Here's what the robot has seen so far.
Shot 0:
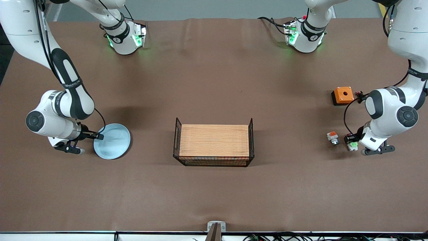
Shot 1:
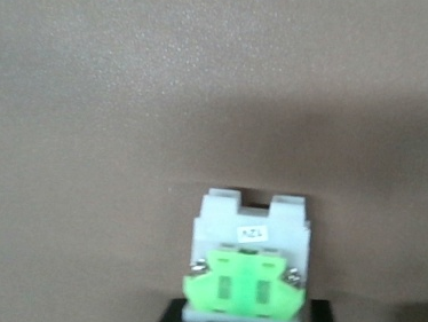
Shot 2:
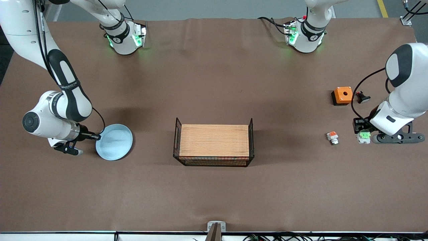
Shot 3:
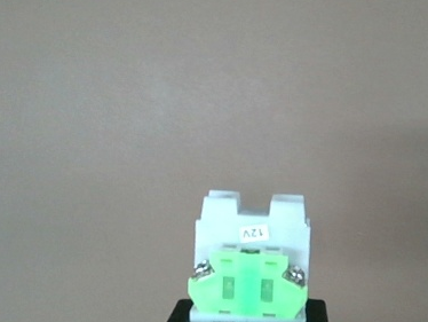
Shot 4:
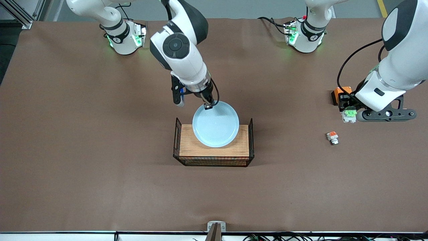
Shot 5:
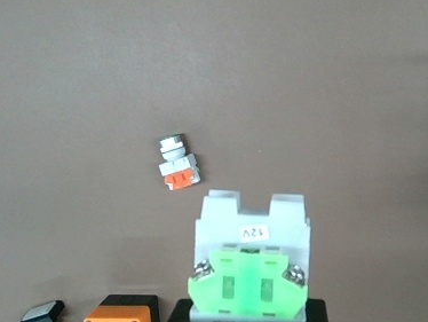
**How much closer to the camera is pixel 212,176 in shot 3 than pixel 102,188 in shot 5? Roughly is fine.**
140 mm.

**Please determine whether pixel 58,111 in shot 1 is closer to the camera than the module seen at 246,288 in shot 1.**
No.

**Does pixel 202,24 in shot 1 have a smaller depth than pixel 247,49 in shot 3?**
Yes.

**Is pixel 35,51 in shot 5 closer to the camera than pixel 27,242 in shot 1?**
No.

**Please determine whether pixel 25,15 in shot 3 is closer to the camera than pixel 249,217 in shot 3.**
No.

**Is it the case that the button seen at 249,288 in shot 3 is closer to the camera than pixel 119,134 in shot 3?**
Yes.

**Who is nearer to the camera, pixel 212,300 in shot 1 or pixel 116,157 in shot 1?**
Pixel 212,300 in shot 1.

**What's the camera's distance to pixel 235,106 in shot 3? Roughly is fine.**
434 mm.

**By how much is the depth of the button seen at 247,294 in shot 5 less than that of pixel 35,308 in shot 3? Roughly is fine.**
369 mm.

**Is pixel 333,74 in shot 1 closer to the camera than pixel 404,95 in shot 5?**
Yes.

